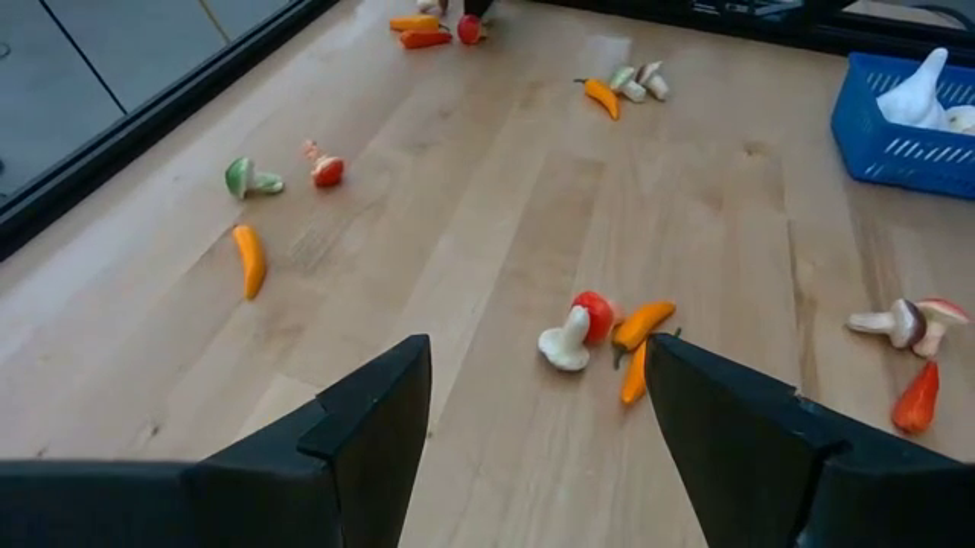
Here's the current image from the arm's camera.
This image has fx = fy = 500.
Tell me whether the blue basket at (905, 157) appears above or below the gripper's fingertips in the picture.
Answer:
In the picture, the blue basket at (905, 157) is above the gripper's fingertips.
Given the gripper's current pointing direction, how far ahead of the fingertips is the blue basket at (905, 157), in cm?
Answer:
Approximately 28.2 cm.
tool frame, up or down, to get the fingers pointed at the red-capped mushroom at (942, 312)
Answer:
Move the gripper down.
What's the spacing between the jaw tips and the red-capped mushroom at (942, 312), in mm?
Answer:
About 308 mm.
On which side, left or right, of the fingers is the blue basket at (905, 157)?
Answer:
Looks like right.
